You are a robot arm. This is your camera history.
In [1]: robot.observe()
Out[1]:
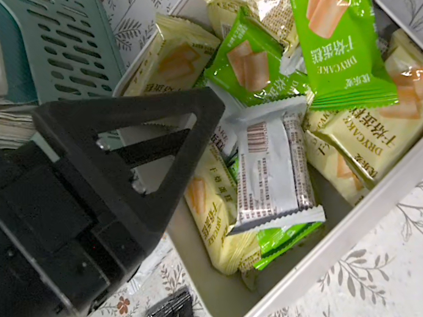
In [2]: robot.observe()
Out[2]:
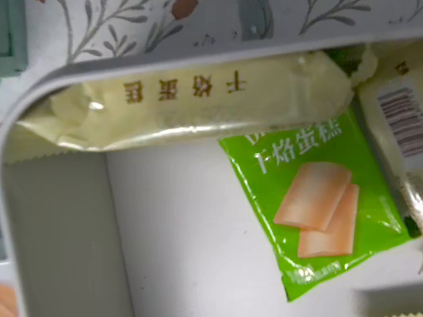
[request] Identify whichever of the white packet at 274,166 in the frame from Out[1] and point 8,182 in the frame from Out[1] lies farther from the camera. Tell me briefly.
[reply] It would be the white packet at 274,166 in the frame from Out[1].
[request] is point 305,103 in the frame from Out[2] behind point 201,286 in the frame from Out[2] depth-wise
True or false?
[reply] false
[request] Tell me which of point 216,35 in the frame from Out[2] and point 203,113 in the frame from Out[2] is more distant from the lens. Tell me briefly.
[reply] Point 216,35 in the frame from Out[2] sits farther back.
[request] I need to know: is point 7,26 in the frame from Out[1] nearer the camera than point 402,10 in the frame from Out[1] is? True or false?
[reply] false
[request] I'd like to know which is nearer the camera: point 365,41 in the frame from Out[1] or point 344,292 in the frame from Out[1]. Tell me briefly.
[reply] That would be point 365,41 in the frame from Out[1].
